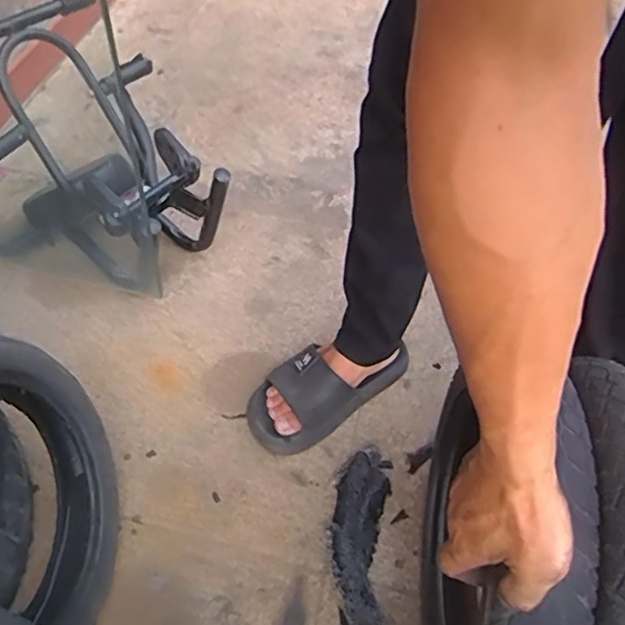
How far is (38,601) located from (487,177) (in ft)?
2.04

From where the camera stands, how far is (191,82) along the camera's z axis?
1325 millimetres

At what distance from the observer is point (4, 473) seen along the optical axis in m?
0.66

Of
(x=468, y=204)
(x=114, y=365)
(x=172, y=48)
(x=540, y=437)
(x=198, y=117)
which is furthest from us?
(x=172, y=48)

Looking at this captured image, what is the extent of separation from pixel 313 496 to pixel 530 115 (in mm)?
603

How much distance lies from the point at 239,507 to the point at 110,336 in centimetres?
33.9

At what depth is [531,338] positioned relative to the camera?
1.026 ft

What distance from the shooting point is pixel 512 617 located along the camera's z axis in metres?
0.40

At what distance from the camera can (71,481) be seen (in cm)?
69.5

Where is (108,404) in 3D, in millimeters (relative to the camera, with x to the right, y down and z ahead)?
(-288, 131, 835)

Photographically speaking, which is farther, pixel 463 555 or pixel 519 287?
pixel 463 555

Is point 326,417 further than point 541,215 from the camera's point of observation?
Yes

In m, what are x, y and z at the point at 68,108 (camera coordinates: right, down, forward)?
(-0.497, -0.410, 1.252)

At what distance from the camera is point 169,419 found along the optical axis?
82.8 centimetres

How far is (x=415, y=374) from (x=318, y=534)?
281 millimetres

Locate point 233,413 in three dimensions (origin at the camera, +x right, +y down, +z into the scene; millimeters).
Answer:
(-111, 142, 835)

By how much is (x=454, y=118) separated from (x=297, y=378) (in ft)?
1.91

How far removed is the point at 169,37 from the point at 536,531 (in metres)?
1.41

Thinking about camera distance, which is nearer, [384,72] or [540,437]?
[540,437]

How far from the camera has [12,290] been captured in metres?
0.96

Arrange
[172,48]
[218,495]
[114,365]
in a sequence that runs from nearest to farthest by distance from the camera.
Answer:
[218,495]
[114,365]
[172,48]

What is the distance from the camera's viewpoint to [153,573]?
2.277ft

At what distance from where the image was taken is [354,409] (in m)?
0.84
